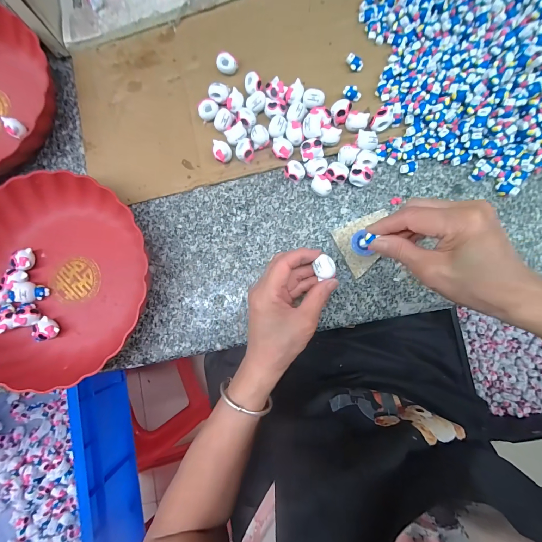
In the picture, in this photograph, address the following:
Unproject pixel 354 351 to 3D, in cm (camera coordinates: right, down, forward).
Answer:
(12.9, 12.4, 42.3)

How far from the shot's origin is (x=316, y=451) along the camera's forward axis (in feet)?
0.736

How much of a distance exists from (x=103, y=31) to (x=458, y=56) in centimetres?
45.1

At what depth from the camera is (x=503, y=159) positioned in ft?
1.037

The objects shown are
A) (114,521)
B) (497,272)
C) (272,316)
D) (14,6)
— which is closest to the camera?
(497,272)

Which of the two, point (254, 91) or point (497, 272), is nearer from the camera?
point (497, 272)

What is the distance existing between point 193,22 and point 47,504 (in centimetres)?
90.6

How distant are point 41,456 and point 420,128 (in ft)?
2.903

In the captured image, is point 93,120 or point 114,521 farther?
point 114,521

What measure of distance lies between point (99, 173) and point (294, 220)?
10.53 inches

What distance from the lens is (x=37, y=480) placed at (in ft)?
1.840

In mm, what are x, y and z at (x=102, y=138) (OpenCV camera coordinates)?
(-225, -178, 367)

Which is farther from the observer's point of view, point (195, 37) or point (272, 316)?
point (195, 37)

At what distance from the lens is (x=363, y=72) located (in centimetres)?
34.7

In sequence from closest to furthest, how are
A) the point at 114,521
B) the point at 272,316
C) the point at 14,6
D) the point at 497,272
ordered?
the point at 497,272 < the point at 272,316 < the point at 14,6 < the point at 114,521

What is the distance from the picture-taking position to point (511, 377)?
34.67 inches

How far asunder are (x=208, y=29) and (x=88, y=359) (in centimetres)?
45.7

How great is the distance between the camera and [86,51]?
37.8 centimetres

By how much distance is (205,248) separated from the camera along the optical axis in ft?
1.141

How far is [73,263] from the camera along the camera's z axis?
35.7 cm

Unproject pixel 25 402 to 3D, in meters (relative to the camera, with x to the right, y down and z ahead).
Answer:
(-0.532, 0.286, 0.594)

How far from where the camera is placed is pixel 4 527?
0.573 metres

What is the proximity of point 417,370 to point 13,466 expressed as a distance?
2.657ft
